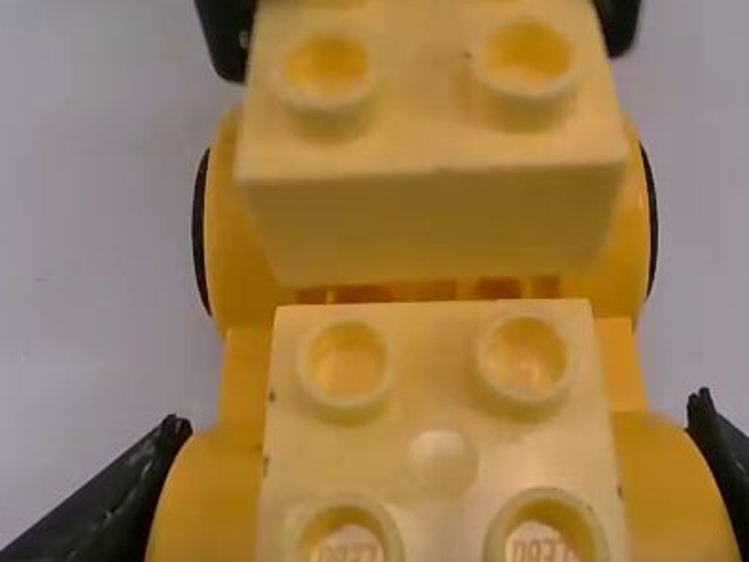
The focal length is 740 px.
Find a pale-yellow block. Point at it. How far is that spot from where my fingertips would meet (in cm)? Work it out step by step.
Where the fingertips would meet: pixel (419, 460), depth: about 9.5 cm
Pale-yellow block: pixel (443, 502), depth: about 6.8 cm
Forward = object depth - fingertip depth = 6.8 - 9.5 = -2.7 cm
Right of the fingertips: about 0.2 cm
Down from the fingertips: about -0.6 cm
Straight-line distance = sqrt(forward^2 + right^2 + down^2) = sqrt((-2.7)^2 + 0.2^2 + (-0.6)^2) = 2.8 cm
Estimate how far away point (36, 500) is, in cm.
10.1
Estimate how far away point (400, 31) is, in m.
0.073
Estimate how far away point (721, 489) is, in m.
0.077
